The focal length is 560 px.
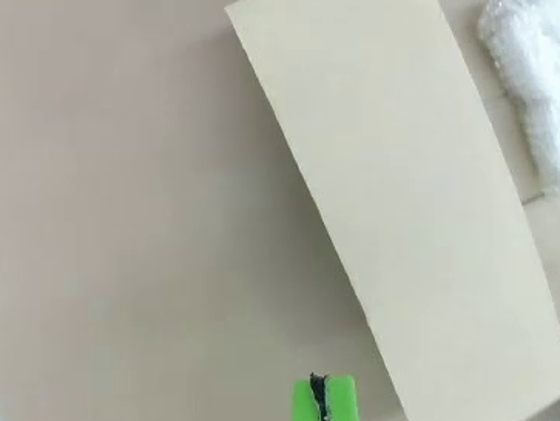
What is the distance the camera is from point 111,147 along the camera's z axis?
1.457ft

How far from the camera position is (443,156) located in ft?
1.087

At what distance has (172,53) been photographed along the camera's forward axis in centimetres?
43.6

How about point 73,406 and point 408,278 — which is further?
point 73,406

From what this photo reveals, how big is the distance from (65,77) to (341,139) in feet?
0.836

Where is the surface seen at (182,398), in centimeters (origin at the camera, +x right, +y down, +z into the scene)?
(-8.6, 16.4, 46.7)

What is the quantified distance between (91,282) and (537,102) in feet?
1.310

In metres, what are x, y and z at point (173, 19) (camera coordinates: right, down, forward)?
(-0.086, -0.157, 0.433)

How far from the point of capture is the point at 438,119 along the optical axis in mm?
330

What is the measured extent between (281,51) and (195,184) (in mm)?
164

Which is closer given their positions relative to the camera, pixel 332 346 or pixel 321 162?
pixel 321 162

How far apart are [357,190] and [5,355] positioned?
1.185 feet

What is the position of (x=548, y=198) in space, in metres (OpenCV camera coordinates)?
(0.232, -0.014, 0.447)

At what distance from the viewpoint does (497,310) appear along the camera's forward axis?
341 mm

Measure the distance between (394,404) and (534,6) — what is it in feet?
1.170

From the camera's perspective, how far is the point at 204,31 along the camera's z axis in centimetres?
43.4

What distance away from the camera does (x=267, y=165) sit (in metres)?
0.446

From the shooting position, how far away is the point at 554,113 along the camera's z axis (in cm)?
40.9

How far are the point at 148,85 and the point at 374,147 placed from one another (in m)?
0.208

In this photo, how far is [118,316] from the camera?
0.459m

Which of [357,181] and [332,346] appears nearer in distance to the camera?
[357,181]
